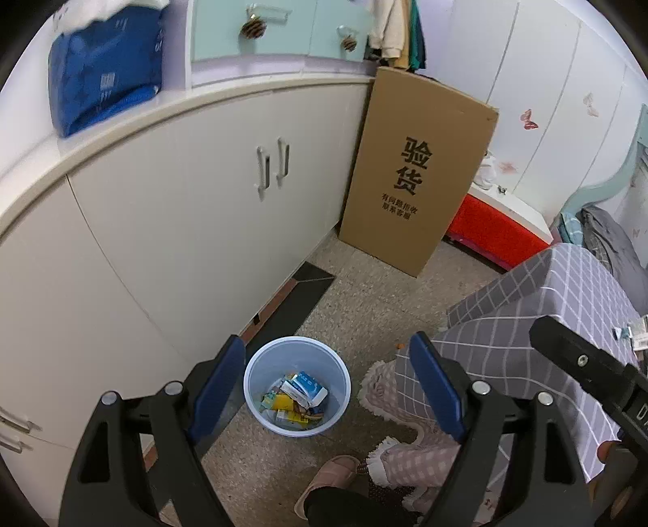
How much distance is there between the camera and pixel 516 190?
1.15 m

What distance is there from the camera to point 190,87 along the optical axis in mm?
308

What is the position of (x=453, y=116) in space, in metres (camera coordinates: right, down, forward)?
(0.410, -0.495, 0.606)

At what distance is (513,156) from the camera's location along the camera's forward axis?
3.419 ft

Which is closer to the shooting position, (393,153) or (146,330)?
(146,330)

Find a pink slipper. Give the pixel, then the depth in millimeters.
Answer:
(328, 474), 531 millimeters

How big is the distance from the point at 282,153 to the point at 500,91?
1.33m

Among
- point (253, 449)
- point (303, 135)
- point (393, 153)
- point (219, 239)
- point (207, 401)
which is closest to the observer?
point (207, 401)

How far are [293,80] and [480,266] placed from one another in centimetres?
134.8

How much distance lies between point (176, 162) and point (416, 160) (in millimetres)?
768

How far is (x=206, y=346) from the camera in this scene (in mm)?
602

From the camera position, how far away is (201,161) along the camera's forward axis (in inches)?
12.91

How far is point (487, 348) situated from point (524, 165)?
145.8 centimetres

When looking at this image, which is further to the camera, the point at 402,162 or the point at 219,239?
the point at 402,162

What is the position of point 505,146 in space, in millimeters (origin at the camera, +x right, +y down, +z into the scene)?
(1051, -731, 1033)

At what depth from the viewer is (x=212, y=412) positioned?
7.1cm

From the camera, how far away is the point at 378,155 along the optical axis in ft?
2.75

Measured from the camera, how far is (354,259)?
3.765ft

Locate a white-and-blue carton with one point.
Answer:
[310, 388]
